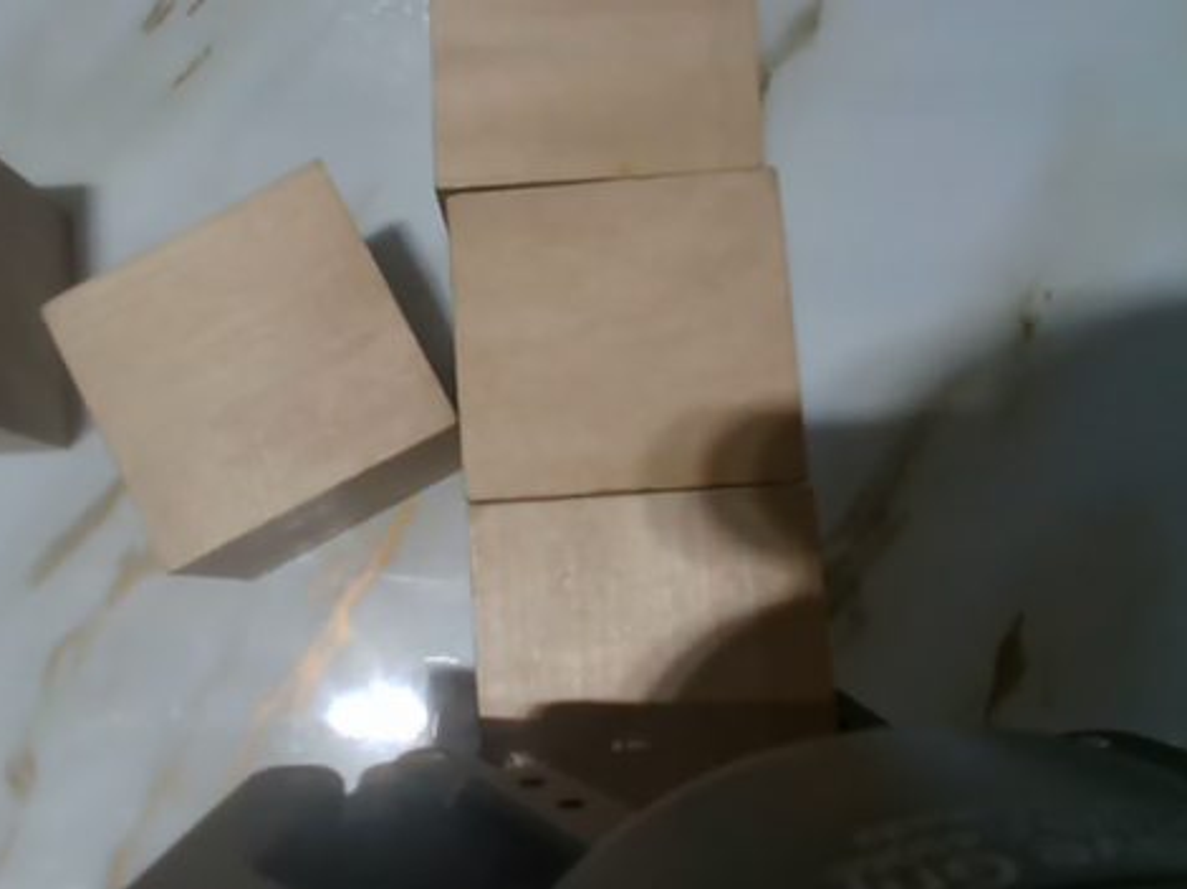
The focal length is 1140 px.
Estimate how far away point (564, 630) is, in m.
0.186
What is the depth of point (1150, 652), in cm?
24.4
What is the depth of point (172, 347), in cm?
21.3
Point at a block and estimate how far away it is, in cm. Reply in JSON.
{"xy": [268, 405], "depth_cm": 21.0}
